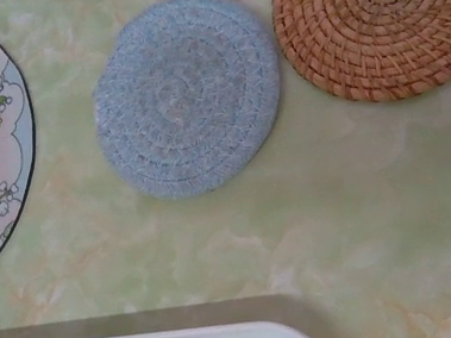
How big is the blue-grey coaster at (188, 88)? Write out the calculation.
Physical span ≈ 10.6 cm
Opposite edges: (146, 191), (230, 0)
Span in pixels = sqrt((230 - 146)^2 + (191 - 0)^2) = 209 px
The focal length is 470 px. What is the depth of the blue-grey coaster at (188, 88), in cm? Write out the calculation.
Depth = focal length * physical span / span in pixels = 470 * 10.6 / 209 = 23.8 cm
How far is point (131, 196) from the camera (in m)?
0.243
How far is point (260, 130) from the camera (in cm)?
21.9
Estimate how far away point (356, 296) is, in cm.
20.2
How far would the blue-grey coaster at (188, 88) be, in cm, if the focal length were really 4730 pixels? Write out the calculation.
Depth = focal length * physical span / span in pixels = 4730 * 10.6 / 209 = 239.9 cm
